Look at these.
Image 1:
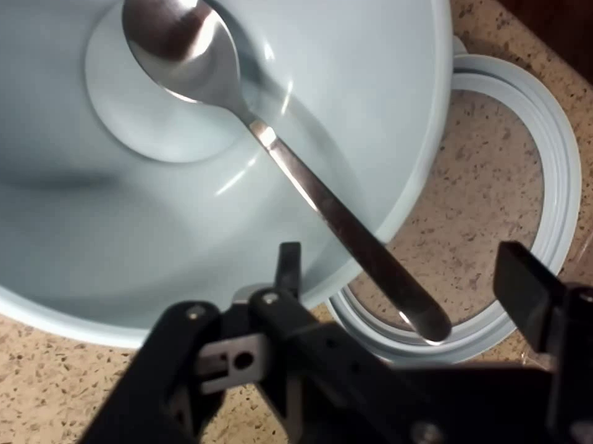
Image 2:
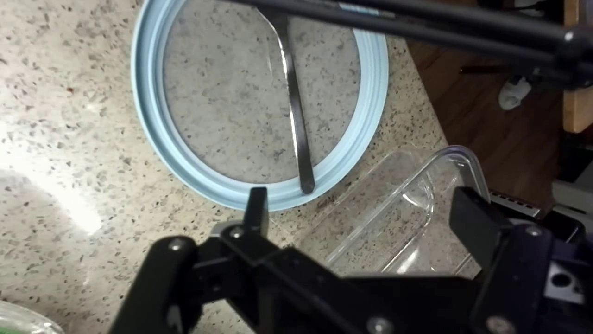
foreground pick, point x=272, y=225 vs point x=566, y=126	Point x=272, y=225.
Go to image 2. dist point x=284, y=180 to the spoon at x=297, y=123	4.7 centimetres.
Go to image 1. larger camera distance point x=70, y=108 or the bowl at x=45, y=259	Point x=70, y=108.
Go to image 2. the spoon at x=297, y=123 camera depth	26.4 centimetres.
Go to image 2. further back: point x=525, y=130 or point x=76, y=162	Point x=525, y=130.
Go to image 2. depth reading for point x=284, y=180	27.1 centimetres.
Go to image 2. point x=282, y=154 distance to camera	26.5 centimetres.
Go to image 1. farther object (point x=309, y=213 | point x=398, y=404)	Point x=309, y=213.
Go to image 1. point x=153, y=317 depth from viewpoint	16.2 centimetres.
